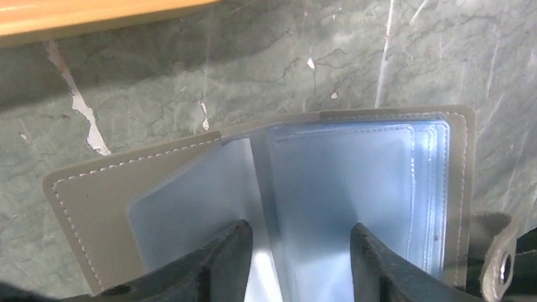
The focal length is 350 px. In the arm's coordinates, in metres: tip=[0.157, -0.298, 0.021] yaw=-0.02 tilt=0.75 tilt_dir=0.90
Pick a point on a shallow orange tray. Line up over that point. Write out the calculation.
Shallow orange tray: pixel (48, 15)
Where the gripper would land: (299, 228)
Error right in the picture: about -0.070 m
Error up in the picture: about 0.074 m
Picture right, in the arm's axes = (cos(yaw), sin(yaw)) = (cos(-0.02), sin(-0.02)) = (1.000, -0.020)
Picture up, in the arm's axes = (-sin(yaw), cos(yaw)) = (0.020, 1.000)
Move = error right * picture right + error up * picture up = -0.070 * (1.000, -0.020) + 0.074 * (0.020, 1.000) = (-0.069, 0.075) m
Goal = tip + move = (0.157, -0.298) + (-0.069, 0.075) = (0.088, -0.223) m
Distance to move = sqrt((-0.069)^2 + 0.075^2) = 0.102 m
Lined up before the move (within 0.02 m)? 0.102 >= 0.02, so no
